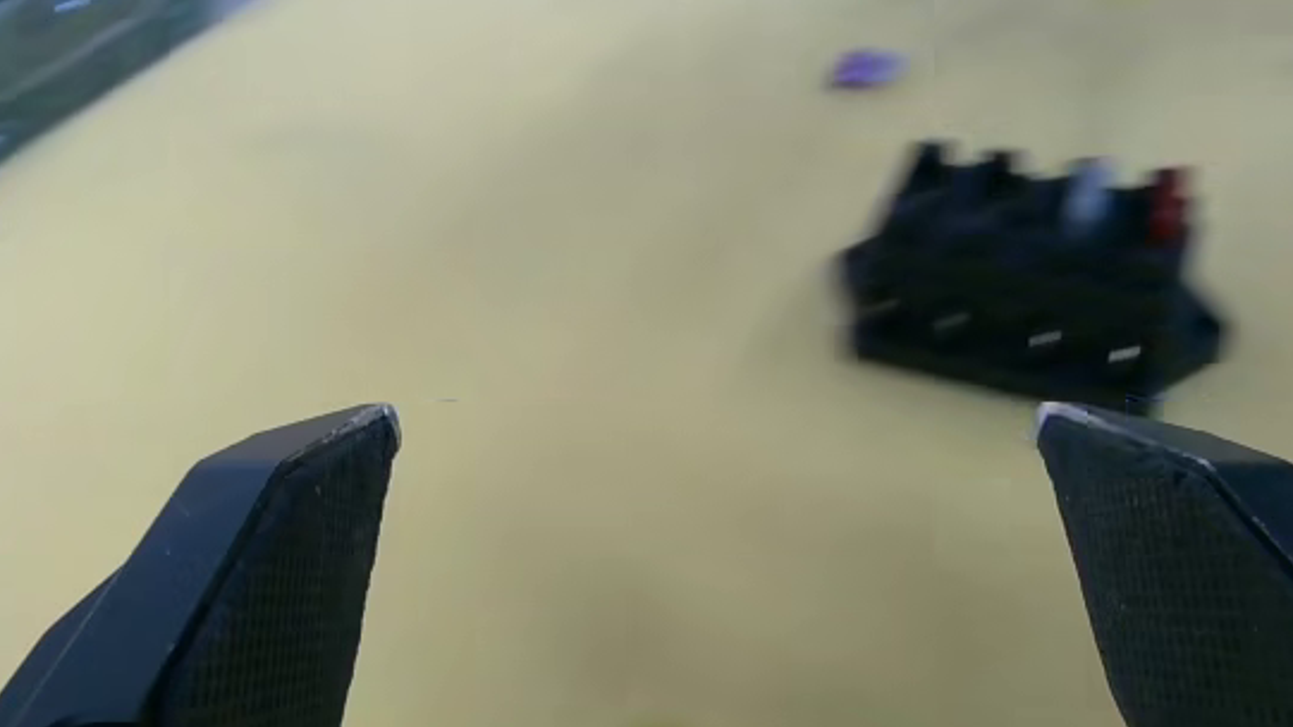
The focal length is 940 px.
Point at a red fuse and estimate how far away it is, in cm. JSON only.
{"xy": [1162, 199], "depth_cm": 18.3}
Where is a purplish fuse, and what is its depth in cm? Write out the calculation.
Position in the image: (866, 68)
Opposite edges: (832, 69), (904, 69)
Size in the image = 904 - 832 = 72 px
Real size: about 2.3 cm
Depth = focal length * real size / size in the image = 940 * 2.3 / 72 = 30.0 cm
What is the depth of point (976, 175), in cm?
20.6
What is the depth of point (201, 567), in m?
0.063
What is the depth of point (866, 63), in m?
0.304
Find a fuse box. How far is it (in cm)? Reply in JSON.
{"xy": [1026, 283], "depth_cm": 18.6}
